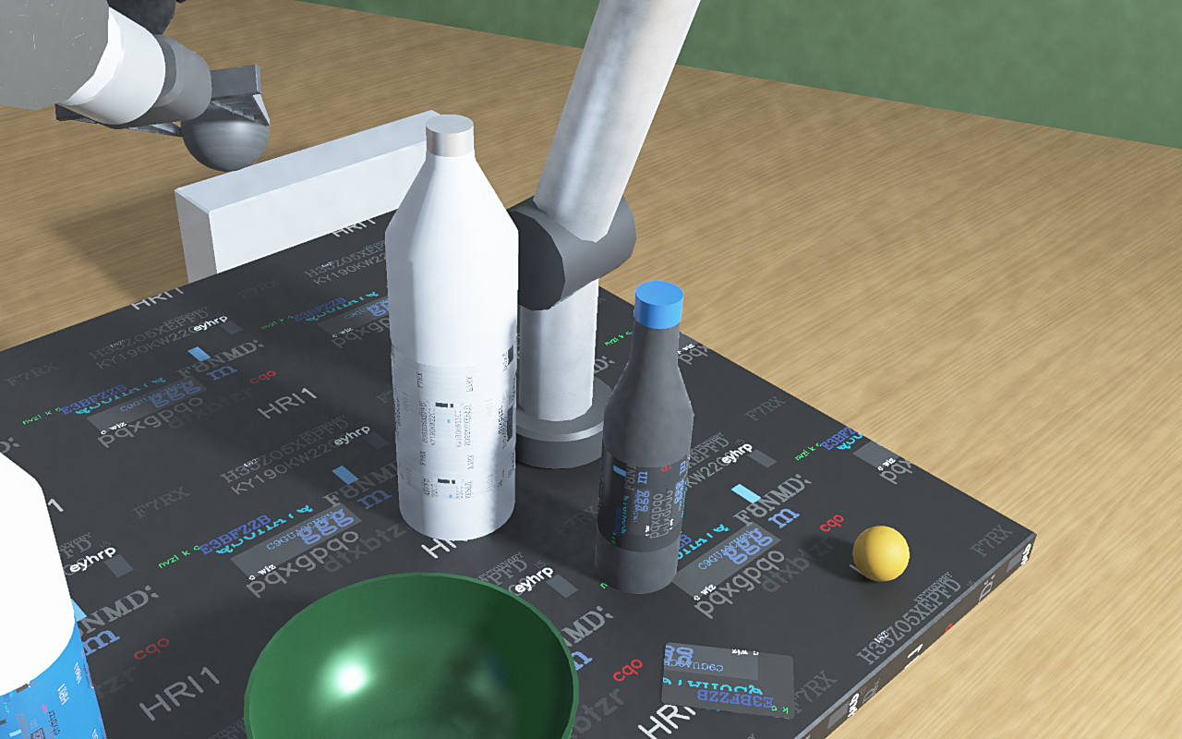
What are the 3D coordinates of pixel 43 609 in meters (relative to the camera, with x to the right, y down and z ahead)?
(-0.263, 0.115, 0.608)

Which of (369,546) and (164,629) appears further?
(369,546)

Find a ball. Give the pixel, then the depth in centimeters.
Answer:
(881,553), 89.7 centimeters

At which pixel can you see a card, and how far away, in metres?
(729, 680), 0.836 metres

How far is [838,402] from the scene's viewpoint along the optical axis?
2.46m

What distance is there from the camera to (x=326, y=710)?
77.9 centimetres

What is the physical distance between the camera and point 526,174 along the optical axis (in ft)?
10.57

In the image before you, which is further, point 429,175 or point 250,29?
point 250,29

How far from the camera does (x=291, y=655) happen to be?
766 mm

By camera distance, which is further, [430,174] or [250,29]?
[250,29]

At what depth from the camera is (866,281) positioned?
284.8cm

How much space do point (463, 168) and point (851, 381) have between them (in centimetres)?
182.2

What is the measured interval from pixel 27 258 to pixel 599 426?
2177mm

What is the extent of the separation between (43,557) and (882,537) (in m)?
0.56

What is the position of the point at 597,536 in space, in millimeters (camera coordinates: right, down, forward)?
(5, 118, 900)

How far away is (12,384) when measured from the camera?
107.2 cm

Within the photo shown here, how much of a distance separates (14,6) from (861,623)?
0.65 m

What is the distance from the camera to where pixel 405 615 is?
2.656ft

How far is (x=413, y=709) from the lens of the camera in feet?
2.62
